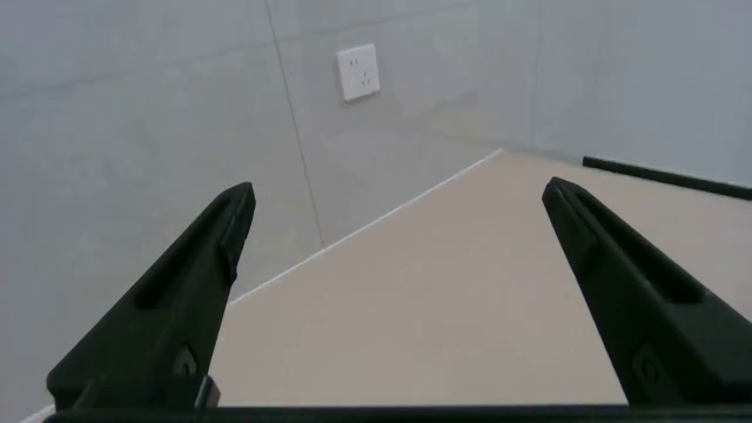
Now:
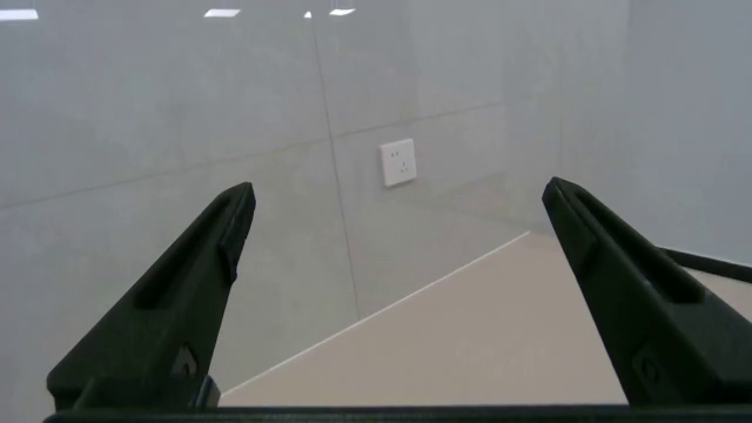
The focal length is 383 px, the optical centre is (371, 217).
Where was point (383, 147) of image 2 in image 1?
[340, 54]
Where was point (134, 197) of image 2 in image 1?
[27, 116]
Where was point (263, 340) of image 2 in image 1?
hidden
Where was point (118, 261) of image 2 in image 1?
[22, 195]
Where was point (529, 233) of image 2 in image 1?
[502, 150]
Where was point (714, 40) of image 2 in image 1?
out of view
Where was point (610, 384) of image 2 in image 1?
[579, 301]
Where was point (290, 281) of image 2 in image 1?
hidden
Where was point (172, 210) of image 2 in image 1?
[83, 132]
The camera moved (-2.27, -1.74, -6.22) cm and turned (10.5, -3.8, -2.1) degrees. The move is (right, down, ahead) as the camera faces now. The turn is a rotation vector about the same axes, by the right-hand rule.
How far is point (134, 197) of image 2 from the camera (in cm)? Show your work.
In image 1: (27, 116)
Lens distortion: small
Corrected for the turn = (27, 116) rotated by (-10.5, 3.8, 2.1) degrees = (82, 181)
Shift in x = 82 − 134 = -52 px
Pixels from centre = 82 − 371 = -289 px
Depth = (focal length × move right − pixels from centre × move ahead) / shift = (383 × (-2.27) − (-289) × (-6.22)) / (-52) = (-869.41 − 1797.58) / (-52) = -2666.99 / (-52) = 51.3 cm
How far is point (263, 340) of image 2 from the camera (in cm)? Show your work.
In image 1: hidden, so can't triangulate
Depth ≈ 67.3 cm
